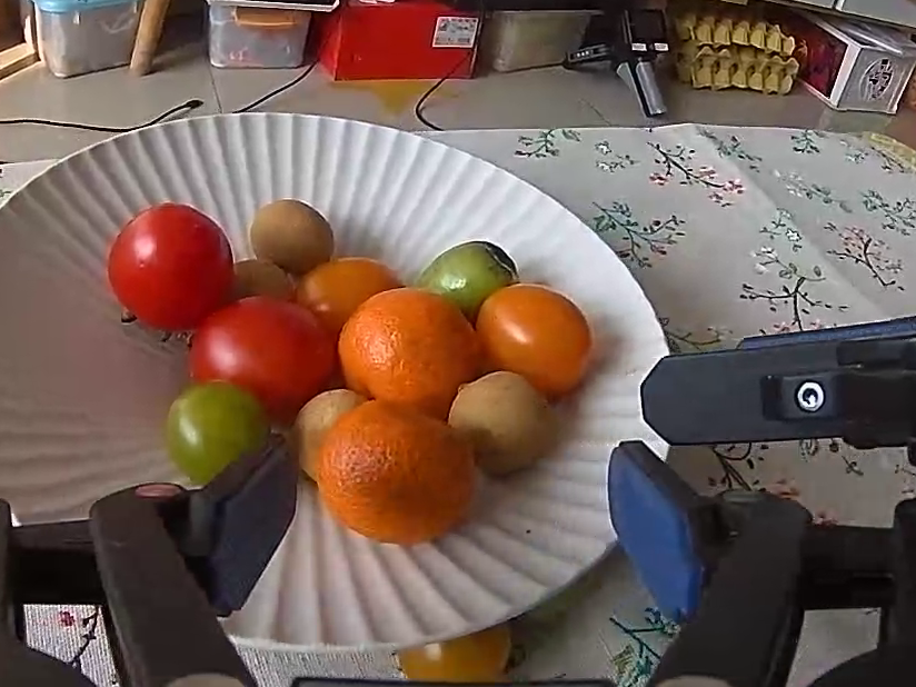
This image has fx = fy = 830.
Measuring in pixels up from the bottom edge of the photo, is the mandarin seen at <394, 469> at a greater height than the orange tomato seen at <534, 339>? no
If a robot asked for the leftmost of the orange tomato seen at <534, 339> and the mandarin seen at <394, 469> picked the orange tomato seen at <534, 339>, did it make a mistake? yes
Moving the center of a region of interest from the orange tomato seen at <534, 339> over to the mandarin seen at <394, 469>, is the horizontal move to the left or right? left
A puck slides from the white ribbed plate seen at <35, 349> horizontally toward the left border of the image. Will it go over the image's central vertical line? no
